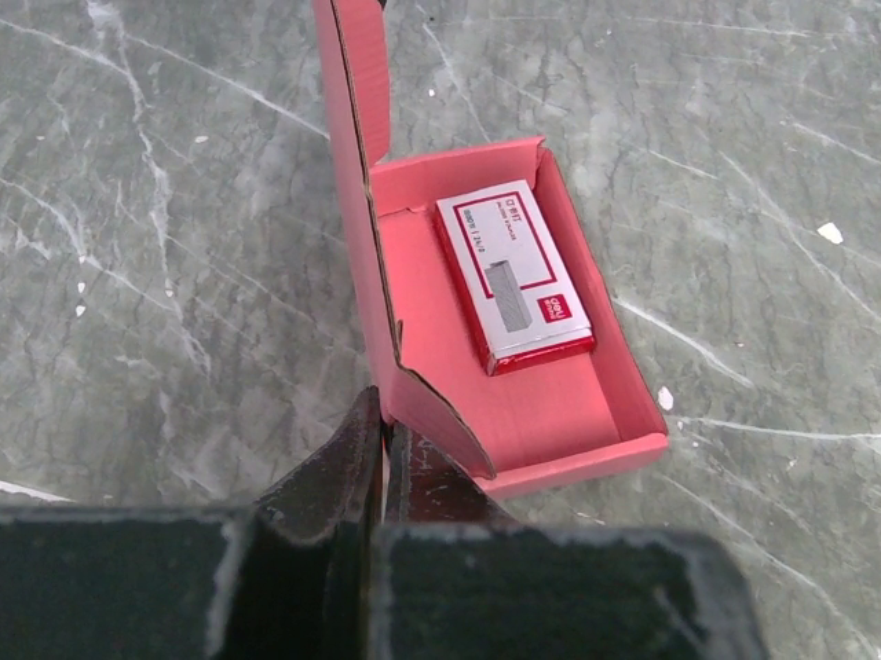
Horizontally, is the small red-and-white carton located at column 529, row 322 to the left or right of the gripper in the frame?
Right
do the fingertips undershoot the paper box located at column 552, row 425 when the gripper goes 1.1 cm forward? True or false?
True
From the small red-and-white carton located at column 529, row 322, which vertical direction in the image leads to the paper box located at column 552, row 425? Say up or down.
Down
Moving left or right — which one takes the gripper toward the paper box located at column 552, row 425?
Right
